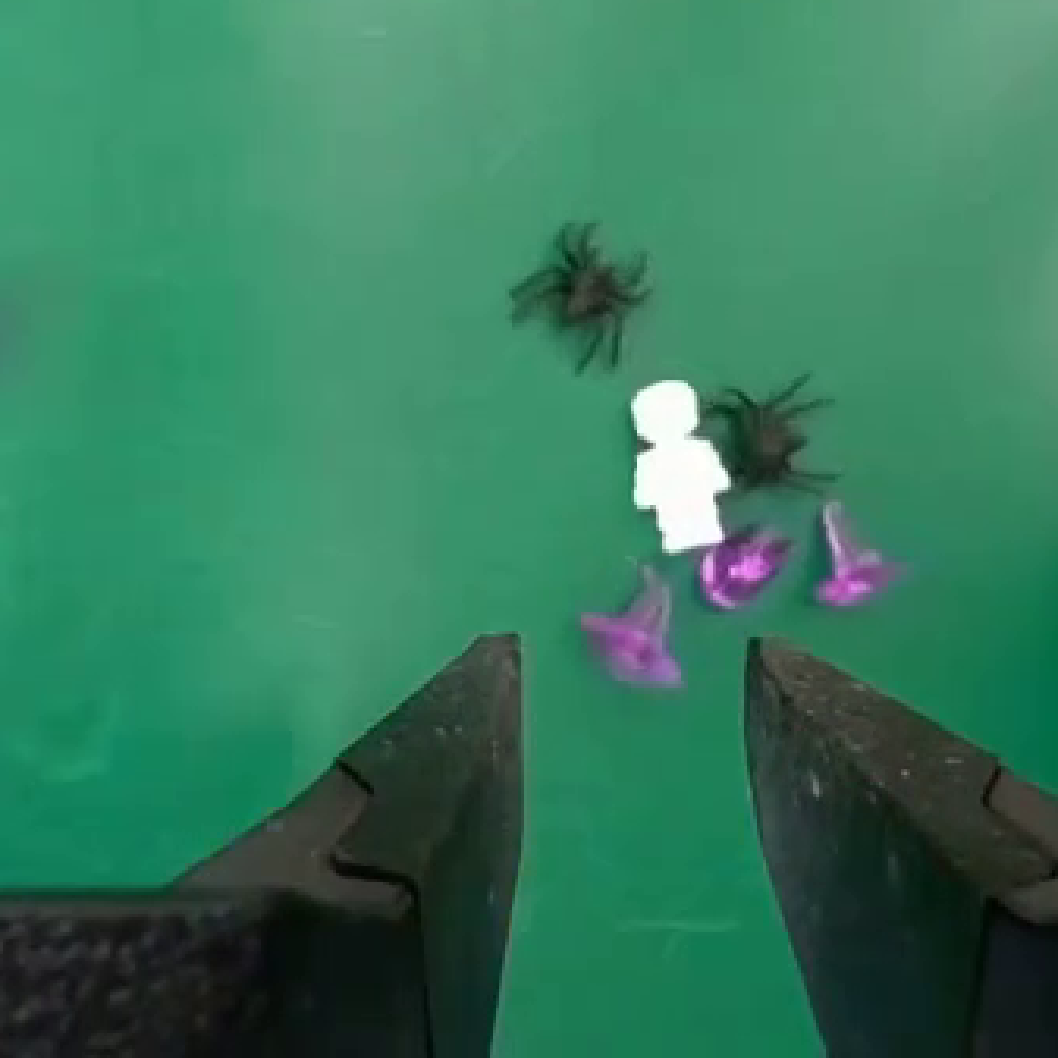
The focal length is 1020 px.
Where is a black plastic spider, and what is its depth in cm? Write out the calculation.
Pixel: (764, 434)
Opposite edges: (765, 399), (783, 485)
Span in pixels = √((783 - 765)² + (485 - 399)²) = 88 px
Real span ≈ 2.0 cm
Distance = focal length · real span / span in pixels = 1020 · 2.0 / 88 = 23.2 cm
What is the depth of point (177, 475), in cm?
18.5
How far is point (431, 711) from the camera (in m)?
0.09
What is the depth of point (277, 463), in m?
0.19
